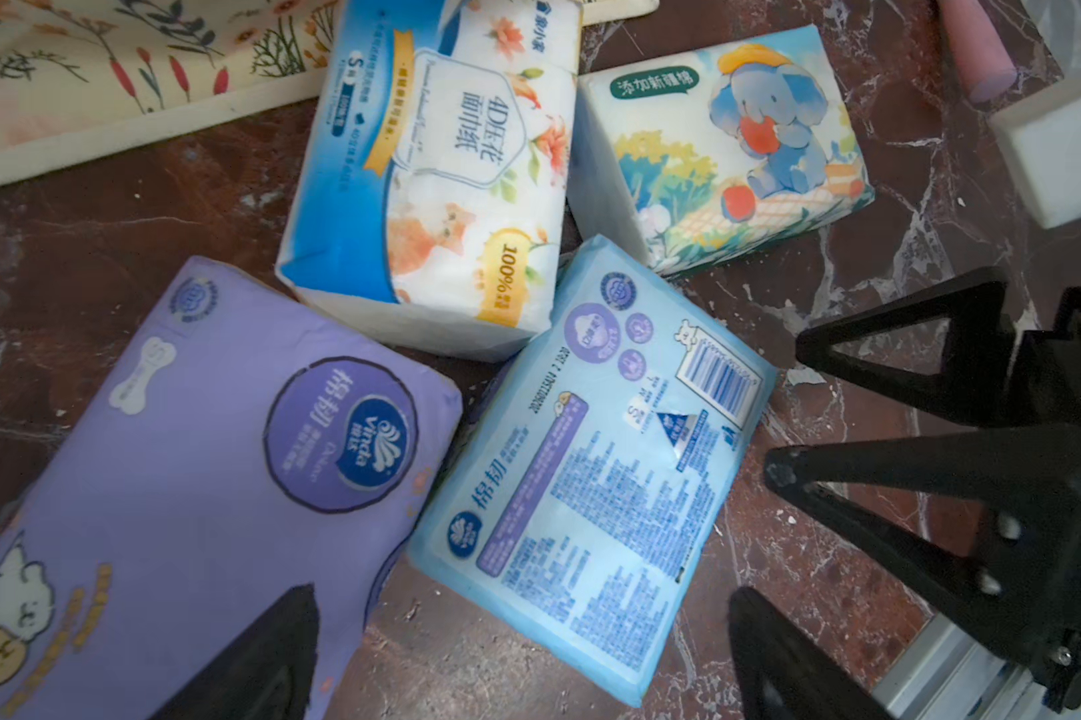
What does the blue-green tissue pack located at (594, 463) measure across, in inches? about 3.8 inches
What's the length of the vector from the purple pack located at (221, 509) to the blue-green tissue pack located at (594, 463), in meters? about 0.118 meters
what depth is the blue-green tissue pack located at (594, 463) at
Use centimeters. about 16.2 centimeters
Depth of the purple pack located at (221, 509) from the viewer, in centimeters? about 13.0 centimeters
